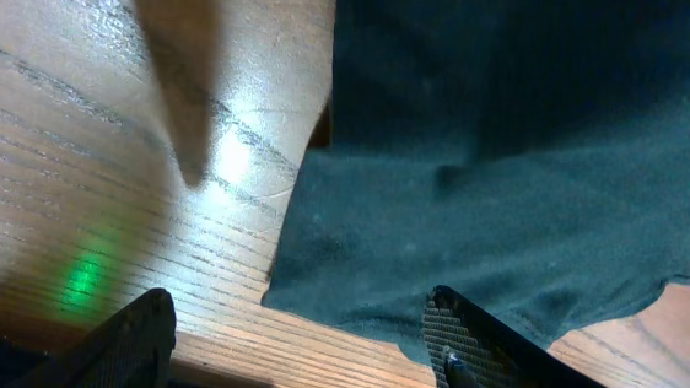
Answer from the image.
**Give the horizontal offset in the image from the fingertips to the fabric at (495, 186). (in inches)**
2.2 in to the right

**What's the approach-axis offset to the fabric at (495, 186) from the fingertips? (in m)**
0.026 m

